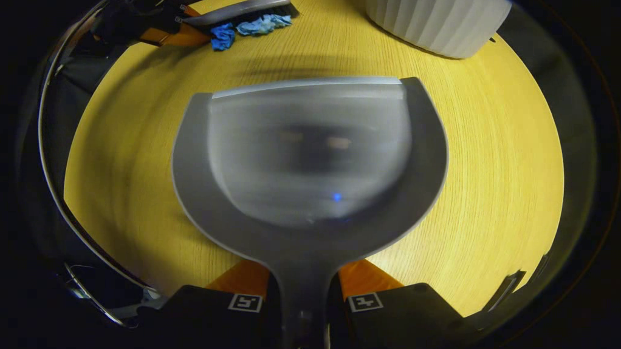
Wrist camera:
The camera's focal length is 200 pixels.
Prompt: Give the pixel coordinates of any blue paper. If something is missing from the image, reply 'skip'.
Response: <251, 28>

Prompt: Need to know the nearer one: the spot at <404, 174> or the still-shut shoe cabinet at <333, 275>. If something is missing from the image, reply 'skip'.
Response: skip

Prompt: Point to the empty pan. If something is missing from the image, reply 'skip'.
Response: <305, 158>

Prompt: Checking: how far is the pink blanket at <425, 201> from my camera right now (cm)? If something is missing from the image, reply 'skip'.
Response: skip

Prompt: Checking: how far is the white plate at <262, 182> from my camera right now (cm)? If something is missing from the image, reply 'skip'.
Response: skip

